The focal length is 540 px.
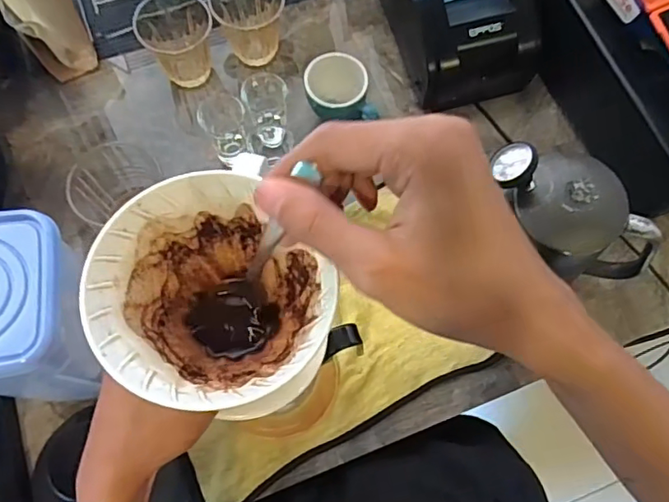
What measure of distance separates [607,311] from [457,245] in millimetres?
410

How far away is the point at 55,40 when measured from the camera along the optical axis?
0.604 metres

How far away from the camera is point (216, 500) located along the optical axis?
17.98 inches

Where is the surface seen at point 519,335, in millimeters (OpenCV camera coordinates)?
(72, 33, 205)

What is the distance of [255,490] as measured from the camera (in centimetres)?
46.1

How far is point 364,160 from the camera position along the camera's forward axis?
8.05 inches

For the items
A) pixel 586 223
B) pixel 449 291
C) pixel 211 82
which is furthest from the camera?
pixel 211 82

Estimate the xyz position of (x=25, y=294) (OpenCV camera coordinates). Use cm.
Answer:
(-18.9, 2.8, 34.0)

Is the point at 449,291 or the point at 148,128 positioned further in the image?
the point at 148,128

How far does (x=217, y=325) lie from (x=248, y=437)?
0.230m

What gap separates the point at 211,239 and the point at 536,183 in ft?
0.869

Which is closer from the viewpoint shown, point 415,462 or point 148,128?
point 415,462

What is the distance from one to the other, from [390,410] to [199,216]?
0.965 ft

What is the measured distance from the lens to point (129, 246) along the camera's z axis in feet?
0.874

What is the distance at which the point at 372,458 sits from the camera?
47.5 cm

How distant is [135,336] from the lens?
0.256m

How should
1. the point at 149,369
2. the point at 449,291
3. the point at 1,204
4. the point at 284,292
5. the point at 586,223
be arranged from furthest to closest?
the point at 1,204 → the point at 586,223 → the point at 284,292 → the point at 149,369 → the point at 449,291

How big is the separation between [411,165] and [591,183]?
0.929 feet

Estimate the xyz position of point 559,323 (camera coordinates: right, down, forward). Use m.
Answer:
(0.089, 0.029, 0.208)

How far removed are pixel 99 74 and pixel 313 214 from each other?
1.733ft

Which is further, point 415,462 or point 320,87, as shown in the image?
point 320,87

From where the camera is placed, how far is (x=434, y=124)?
0.641 feet

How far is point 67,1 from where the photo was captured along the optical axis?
0.608 metres
